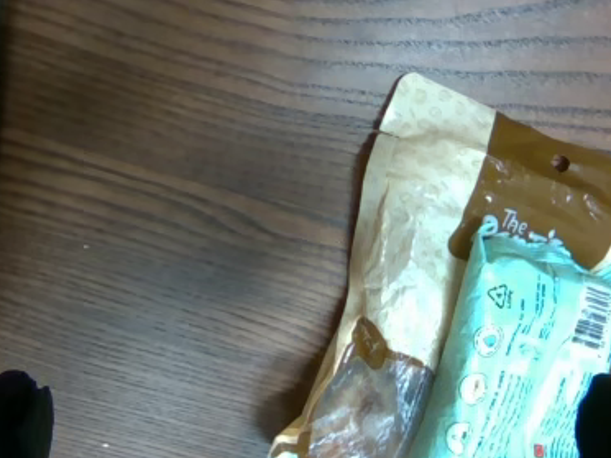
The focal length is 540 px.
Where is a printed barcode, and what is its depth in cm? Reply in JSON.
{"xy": [598, 302], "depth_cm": 21.5}
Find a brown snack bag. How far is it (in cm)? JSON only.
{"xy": [467, 171], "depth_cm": 21.4}
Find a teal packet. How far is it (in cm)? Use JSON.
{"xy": [544, 311], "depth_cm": 20.6}
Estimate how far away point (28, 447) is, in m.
0.089
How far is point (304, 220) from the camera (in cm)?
23.6
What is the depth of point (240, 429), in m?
0.265
